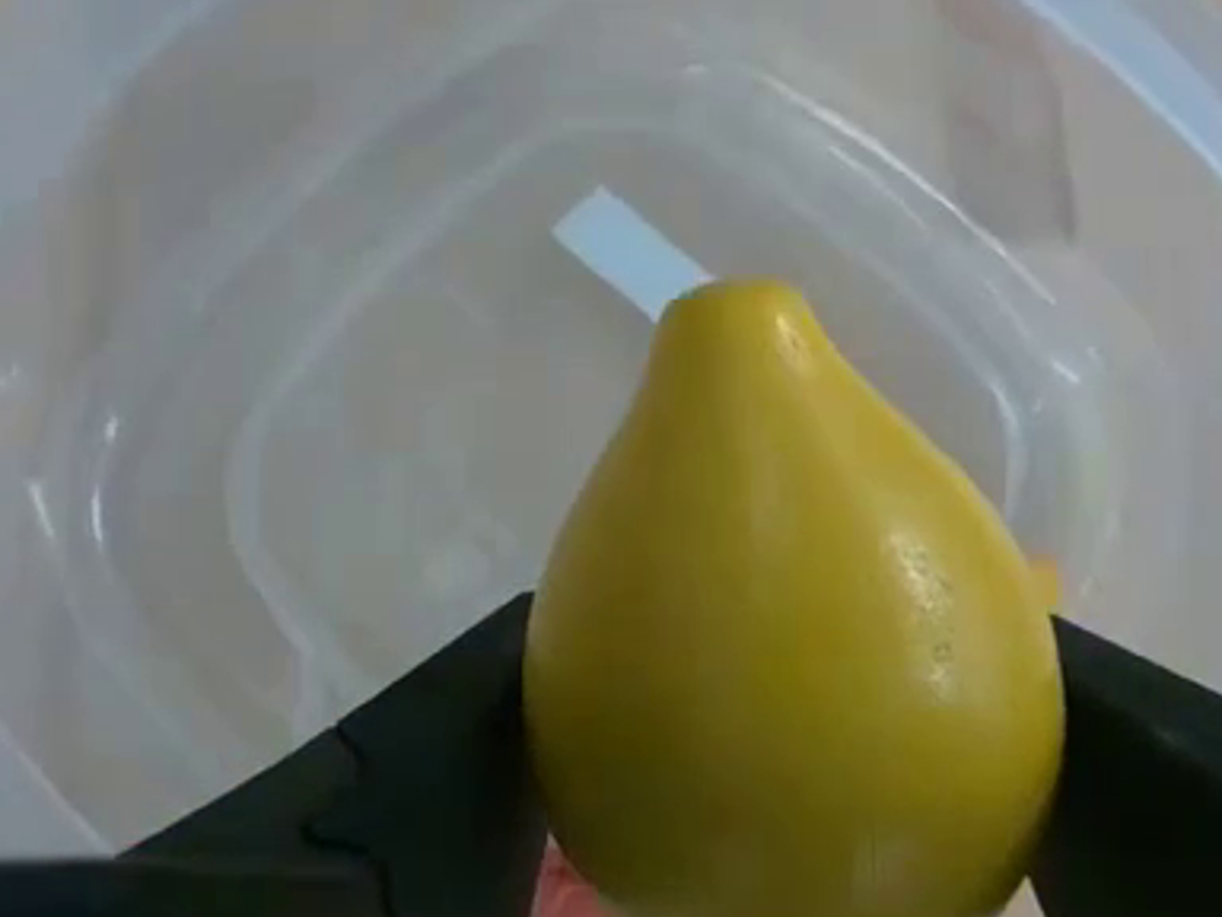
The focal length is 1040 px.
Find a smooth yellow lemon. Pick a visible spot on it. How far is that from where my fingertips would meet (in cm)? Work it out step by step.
Where the fingertips would meet: at (799, 638), depth ≈ 10.9 cm
Smooth yellow lemon: at (797, 673), depth ≈ 7.4 cm
Forward = object depth - fingertip depth = 7.4 - 10.9 = -3.5 cm
Right of the fingertips ≈ -0.4 cm
Down from the fingertips ≈ -0.3 cm
Straight-line distance = √(forward² + right² + down²) = √((-3.5)² + (-0.4)² + (-0.3)²) = 3.5 cm
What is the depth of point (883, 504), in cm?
7.9
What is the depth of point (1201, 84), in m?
0.192
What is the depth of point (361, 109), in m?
0.168
